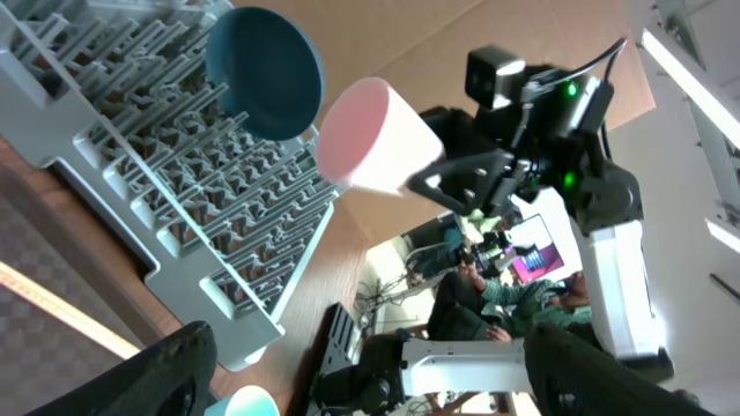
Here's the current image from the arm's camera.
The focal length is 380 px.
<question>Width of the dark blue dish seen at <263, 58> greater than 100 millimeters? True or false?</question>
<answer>True.</answer>
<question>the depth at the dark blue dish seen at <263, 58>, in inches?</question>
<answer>23.2 inches, roughly.</answer>
